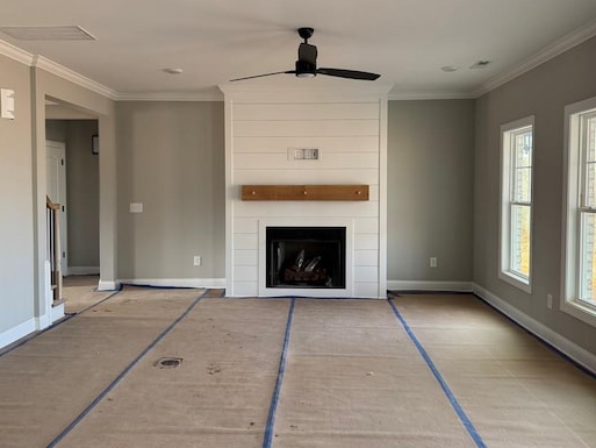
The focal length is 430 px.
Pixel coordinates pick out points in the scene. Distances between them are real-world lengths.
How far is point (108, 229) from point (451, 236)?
4543 mm

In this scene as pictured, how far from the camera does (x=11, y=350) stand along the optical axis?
12.0 ft

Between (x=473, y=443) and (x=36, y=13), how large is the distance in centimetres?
383

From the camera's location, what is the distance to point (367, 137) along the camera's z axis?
5.26 m

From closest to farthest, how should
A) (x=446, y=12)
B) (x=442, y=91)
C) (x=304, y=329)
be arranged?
(x=446, y=12) → (x=304, y=329) → (x=442, y=91)

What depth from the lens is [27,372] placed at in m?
3.24

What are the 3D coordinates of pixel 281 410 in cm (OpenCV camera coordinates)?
(-10, 113, 271)

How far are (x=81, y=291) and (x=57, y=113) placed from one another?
241 cm

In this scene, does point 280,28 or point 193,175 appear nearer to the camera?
point 280,28

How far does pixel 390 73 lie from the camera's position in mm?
4618

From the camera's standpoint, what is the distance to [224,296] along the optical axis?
17.9 ft

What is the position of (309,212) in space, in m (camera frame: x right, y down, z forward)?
(0.14, -0.15, 5.38)

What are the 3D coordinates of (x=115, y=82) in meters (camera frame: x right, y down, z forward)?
(-2.13, -1.65, 4.96)

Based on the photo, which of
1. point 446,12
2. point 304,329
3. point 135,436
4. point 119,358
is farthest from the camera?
point 304,329

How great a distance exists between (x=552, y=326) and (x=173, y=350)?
326 centimetres

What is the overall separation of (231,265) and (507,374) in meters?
3.27

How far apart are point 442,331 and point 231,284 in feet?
8.38

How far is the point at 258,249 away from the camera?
544cm

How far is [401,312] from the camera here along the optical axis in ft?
15.8

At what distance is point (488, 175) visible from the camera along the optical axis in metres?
5.21

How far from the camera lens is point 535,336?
404 cm

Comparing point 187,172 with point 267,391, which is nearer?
point 267,391

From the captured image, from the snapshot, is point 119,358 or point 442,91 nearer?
point 119,358
